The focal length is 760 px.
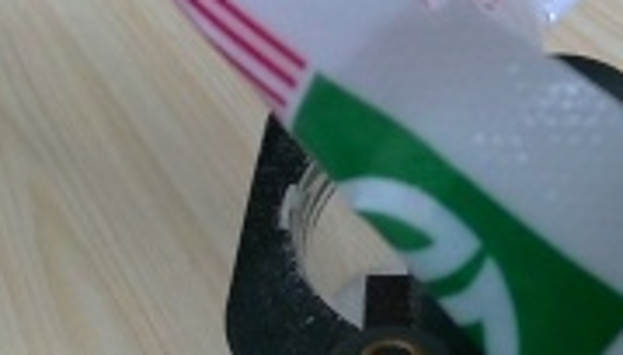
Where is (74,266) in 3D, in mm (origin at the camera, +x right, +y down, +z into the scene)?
(-71, 27, 241)

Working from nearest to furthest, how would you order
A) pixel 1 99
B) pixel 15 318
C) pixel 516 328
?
pixel 516 328, pixel 15 318, pixel 1 99

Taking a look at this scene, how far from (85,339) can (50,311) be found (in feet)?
0.053

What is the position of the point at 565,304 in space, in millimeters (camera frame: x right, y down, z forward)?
(20, 10, 58)

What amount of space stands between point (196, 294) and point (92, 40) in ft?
0.437

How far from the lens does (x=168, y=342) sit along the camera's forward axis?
0.217m

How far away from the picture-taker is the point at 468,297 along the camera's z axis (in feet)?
0.210

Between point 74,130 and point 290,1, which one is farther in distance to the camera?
point 74,130

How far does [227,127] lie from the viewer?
10.53 inches

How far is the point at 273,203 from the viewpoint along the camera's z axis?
0.136 meters

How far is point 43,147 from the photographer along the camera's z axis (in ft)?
0.906

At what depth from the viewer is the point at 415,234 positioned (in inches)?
2.52

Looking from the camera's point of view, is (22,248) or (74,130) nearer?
(22,248)

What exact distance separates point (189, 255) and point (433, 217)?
0.592 ft

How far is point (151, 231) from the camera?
0.801 feet

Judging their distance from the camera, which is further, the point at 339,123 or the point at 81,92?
the point at 81,92

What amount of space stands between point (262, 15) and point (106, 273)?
18.7 cm

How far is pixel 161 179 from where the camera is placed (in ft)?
0.846

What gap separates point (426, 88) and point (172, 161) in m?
0.210

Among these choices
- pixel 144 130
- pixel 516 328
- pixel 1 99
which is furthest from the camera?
pixel 1 99

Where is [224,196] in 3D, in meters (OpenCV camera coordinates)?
(-0.027, 0.006, 0.248)

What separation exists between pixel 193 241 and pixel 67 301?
3.9 centimetres

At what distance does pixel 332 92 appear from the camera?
0.062 meters
